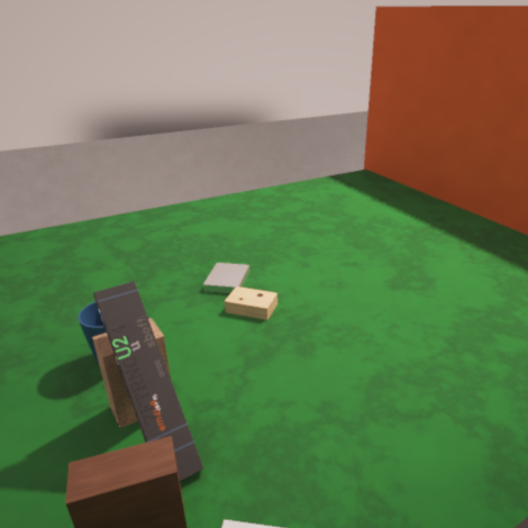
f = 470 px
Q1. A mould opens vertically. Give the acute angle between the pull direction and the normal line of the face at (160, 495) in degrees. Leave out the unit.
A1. 90

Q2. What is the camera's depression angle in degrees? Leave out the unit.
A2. 28

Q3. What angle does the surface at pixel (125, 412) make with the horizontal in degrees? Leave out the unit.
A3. 90

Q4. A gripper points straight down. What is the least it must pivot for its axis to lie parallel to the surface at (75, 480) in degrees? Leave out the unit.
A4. 90

